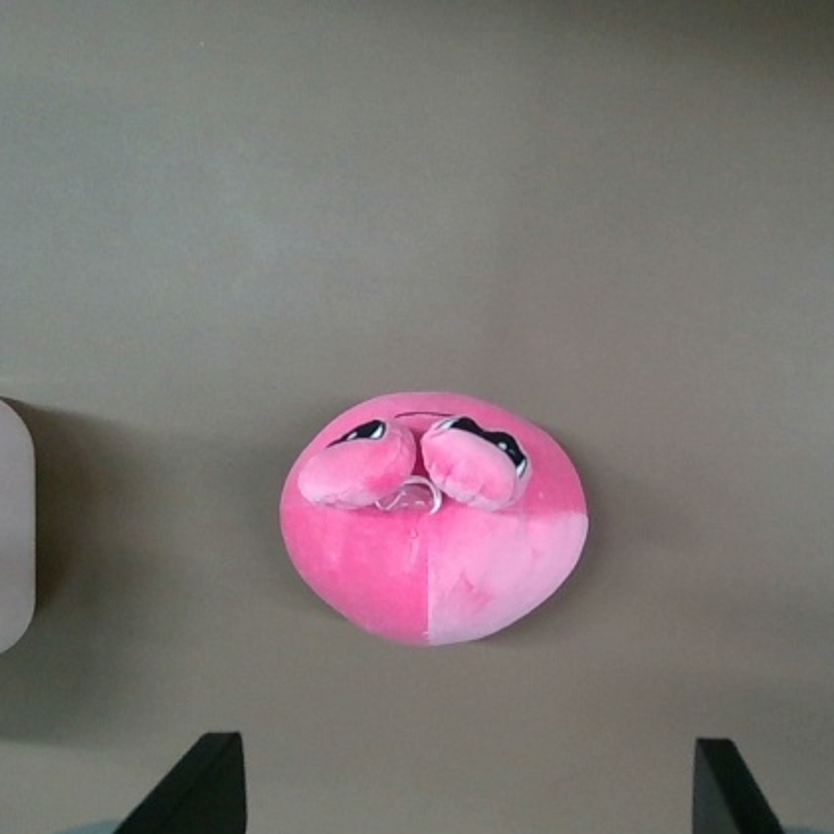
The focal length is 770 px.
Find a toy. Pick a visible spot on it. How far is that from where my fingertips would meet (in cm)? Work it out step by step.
Where the fingertips would meet: pixel (477, 757), depth: about 16.4 cm
Toy: pixel (432, 510), depth: about 41.1 cm
Ahead = object depth - fingertip depth = 41.1 - 16.4 = 24.7 cm
Right of the fingertips: about -4.0 cm
Down from the fingertips: about -4.3 cm
Straight-line distance = sqrt(ahead^2 + right^2 + down^2) = sqrt(24.7^2 + (-4.0)^2 + (-4.3)^2) = 25.4 cm
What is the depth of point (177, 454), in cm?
55.3
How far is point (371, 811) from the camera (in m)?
0.578
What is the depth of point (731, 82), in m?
0.514
